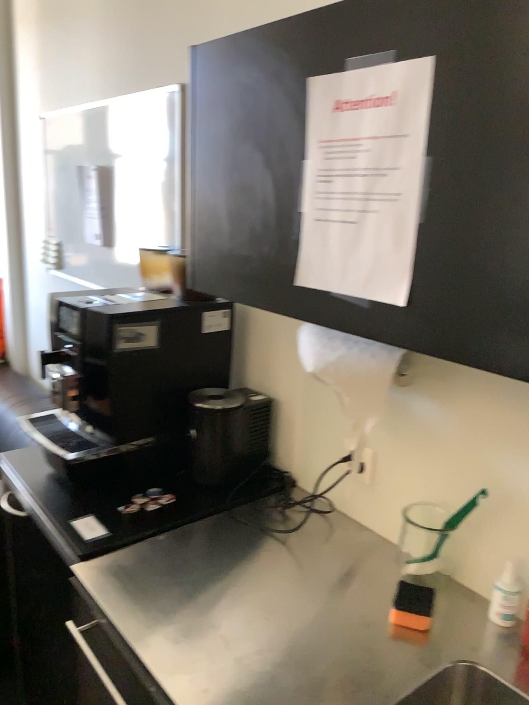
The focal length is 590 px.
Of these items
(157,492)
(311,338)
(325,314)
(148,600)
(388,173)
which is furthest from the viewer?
(157,492)

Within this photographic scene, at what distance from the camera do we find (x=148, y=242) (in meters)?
2.01

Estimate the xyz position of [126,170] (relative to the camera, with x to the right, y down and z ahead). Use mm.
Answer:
(-488, -622, 2102)

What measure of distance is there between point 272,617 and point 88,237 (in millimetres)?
1882

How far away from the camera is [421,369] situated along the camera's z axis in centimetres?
114

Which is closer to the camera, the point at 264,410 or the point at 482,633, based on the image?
the point at 482,633

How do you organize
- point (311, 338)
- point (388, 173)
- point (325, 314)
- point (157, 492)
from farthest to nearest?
point (157, 492) → point (311, 338) → point (325, 314) → point (388, 173)

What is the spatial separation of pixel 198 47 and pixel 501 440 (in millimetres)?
892

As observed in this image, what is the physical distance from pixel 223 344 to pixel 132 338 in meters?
0.27

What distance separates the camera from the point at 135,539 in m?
1.24

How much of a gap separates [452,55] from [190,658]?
925 millimetres

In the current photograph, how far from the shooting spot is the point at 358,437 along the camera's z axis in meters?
1.36

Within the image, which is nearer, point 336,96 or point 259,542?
point 336,96

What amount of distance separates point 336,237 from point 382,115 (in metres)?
0.17

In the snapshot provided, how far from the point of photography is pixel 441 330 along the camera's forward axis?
721 mm

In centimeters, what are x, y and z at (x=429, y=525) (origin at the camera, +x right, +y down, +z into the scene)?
(34, 37, 122)

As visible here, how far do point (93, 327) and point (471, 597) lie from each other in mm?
985

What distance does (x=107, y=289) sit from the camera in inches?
93.3

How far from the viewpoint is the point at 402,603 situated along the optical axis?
107 centimetres

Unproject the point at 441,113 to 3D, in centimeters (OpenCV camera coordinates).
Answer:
(20, -27, 68)

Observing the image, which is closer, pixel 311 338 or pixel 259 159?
pixel 259 159

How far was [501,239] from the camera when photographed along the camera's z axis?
65 centimetres

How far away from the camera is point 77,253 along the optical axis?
8.58 ft
